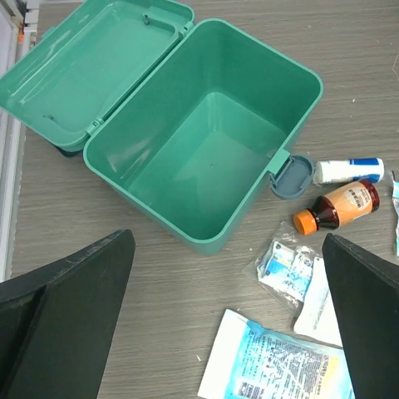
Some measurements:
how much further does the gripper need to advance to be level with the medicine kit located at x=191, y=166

9.0 in or so.

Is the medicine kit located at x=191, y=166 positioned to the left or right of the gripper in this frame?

I'm going with left.

